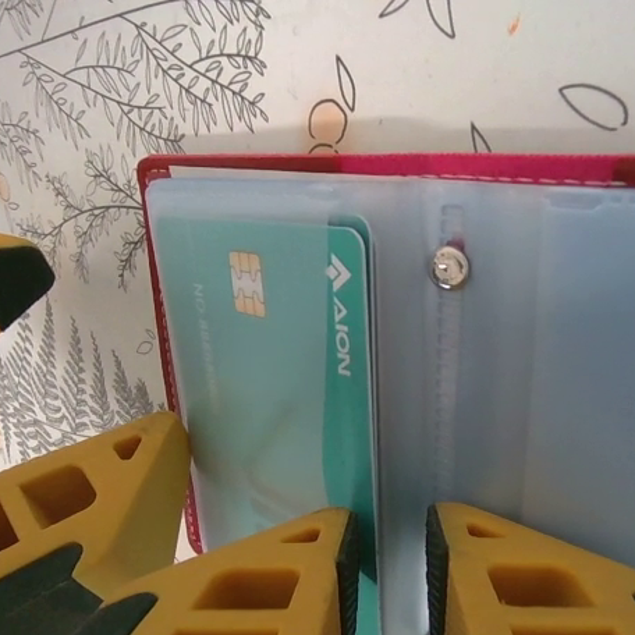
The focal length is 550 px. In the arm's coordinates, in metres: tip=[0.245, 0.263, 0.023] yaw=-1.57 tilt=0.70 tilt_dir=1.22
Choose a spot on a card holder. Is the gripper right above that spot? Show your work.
Card holder: at (500, 170)
Spot straight below the gripper: (400, 528)
Offset right in the picture ≈ 0.014 m
Offset up in the picture ≈ 0.059 m
Picture right, in the arm's axes = (cos(yaw), sin(yaw)) = (cos(-1.57), sin(-1.57)) = (0.001, -1.000)
Picture up, in the arm's axes = (-sin(yaw), cos(yaw)) = (1.000, 0.001)
Move = offset right × picture right + offset up × picture up = 0.014 × (0.001, -1.000) + 0.059 × (1.000, 0.001) = (0.059, -0.014) m
New position = tip + move = (0.245, 0.263) + (0.059, -0.014) = (0.304, 0.249) m
Distance to move = √(0.059² + (-0.014)²) = 0.061 m
Lined up (within 0.02 m)? 0.061 ≥ 0.02, so no
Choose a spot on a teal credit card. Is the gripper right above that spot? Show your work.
Teal credit card: at (291, 404)
Spot straight below the gripper: (400, 528)
Offset right in the picture ≈ -0.020 m
Offset up in the picture ≈ 0.020 m
Picture right, in the arm's axes = (cos(yaw), sin(yaw)) = (cos(-1.57), sin(-1.57)) = (0.001, -1.000)
Picture up, in the arm's axes = (-sin(yaw), cos(yaw)) = (1.000, 0.001)
Move = offset right × picture right + offset up × picture up = -0.020 × (0.001, -1.000) + 0.020 × (1.000, 0.001) = (0.020, 0.020) m
New position = tip + move = (0.245, 0.263) + (0.020, 0.020) = (0.265, 0.283) m
Distance to move = √(0.020² + 0.020²) = 0.028 m
Lined up (within 0.02 m)? 0.028 ≥ 0.02, so no
